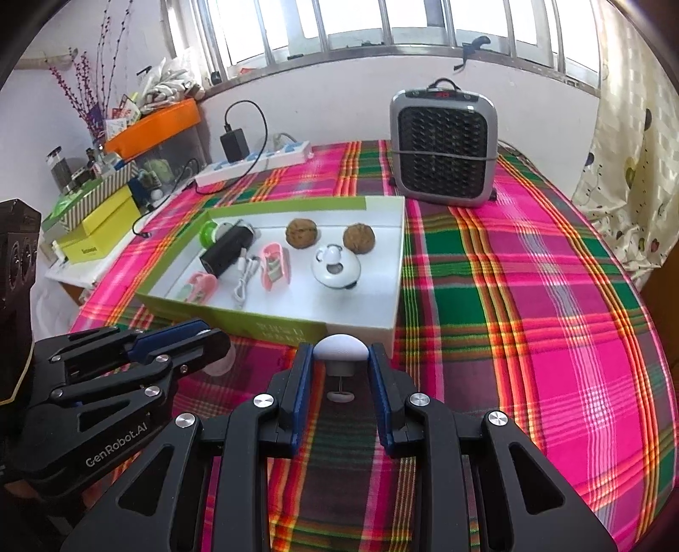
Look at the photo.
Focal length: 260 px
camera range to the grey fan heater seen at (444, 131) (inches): 8
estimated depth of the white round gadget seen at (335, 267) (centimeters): 20
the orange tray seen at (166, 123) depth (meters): 0.42
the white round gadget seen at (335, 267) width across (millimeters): 39
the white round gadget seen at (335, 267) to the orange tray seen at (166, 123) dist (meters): 0.57
